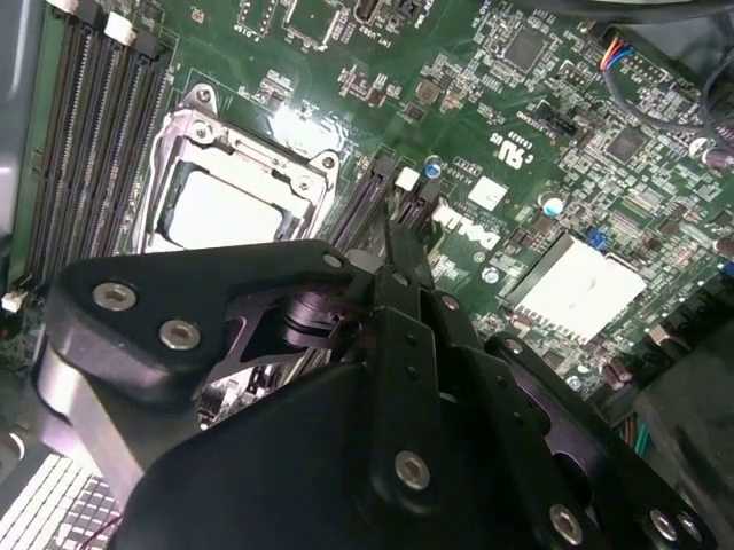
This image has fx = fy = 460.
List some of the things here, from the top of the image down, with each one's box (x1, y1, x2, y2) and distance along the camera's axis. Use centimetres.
1. green motherboard: [13, 0, 734, 394]; 18.9 cm
2. black memory slot: [28, 22, 83, 281]; 17.3 cm
3. black memory slot: [47, 34, 109, 273]; 18.1 cm
4. multicolored wire: [600, 37, 635, 71]; 15.1 cm
5. black cable: [700, 49, 734, 155]; 17.7 cm
6. black memory slot: [102, 58, 167, 256]; 17.9 cm
7. black cable: [602, 70, 704, 134]; 16.0 cm
8. black plastic part: [635, 319, 734, 548]; 19.6 cm

